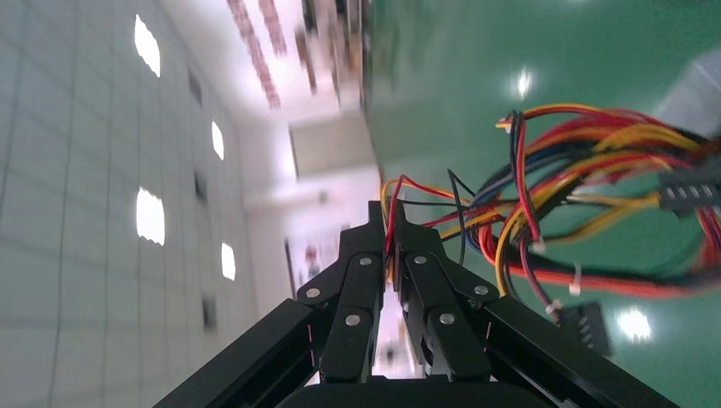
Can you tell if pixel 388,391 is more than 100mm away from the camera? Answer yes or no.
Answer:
No
